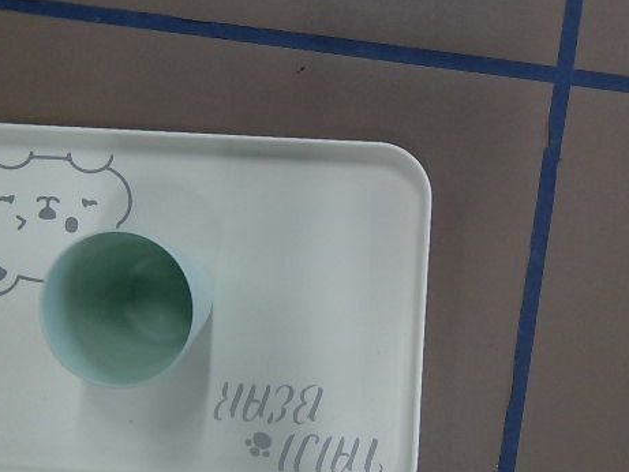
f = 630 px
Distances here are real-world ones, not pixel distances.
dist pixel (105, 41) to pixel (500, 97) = 244 mm
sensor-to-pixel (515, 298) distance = 377 mm
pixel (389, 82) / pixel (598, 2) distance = 136 mm
